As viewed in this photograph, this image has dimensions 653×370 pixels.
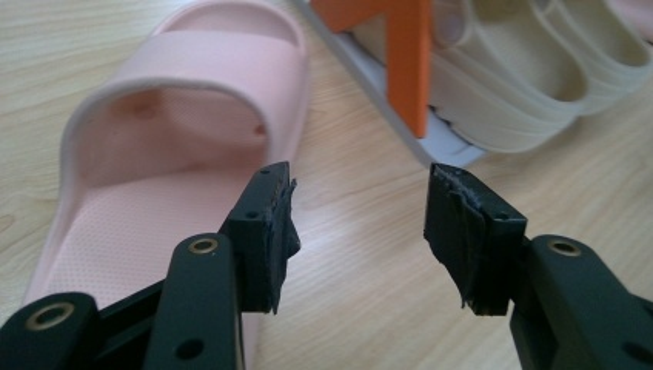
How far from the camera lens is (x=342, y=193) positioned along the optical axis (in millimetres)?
210

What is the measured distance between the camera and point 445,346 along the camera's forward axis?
0.18 metres

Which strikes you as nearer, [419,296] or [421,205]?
[419,296]

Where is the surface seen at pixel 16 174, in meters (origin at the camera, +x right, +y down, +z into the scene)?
(-0.156, -0.005, 0.167)

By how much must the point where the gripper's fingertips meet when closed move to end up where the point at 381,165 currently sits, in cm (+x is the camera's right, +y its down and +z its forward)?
(2.7, -1.5, 11.6)

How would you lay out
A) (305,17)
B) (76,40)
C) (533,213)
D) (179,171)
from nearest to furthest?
(179,171)
(76,40)
(533,213)
(305,17)

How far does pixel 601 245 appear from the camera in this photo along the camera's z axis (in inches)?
9.59

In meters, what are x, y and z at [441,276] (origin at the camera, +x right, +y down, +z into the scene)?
(0.069, 0.055, 0.201)

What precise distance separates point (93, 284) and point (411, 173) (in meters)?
0.19

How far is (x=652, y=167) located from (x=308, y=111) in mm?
318

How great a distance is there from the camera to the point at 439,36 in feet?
0.70

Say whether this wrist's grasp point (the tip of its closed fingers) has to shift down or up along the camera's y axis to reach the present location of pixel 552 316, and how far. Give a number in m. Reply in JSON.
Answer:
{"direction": "down", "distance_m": 0.022}

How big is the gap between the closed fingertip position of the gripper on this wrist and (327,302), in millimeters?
90

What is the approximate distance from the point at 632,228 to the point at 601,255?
1.90 inches

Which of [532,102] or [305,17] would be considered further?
[305,17]

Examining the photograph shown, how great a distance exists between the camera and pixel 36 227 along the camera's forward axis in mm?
159

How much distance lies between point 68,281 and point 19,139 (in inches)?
3.34

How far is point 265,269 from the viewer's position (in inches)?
3.03

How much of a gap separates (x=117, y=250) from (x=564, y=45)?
305 mm

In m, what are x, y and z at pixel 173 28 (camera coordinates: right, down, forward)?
(-0.091, -0.093, 0.196)

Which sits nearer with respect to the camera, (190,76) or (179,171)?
(190,76)

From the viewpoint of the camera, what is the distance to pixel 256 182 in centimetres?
9.3

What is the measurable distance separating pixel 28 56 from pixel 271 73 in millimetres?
159

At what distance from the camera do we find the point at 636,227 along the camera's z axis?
262mm

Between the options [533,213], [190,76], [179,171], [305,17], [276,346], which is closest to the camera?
[190,76]

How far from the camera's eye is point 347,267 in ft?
0.62

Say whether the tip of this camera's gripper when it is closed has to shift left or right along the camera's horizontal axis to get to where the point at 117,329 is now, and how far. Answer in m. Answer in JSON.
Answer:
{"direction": "left", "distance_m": 0.050}
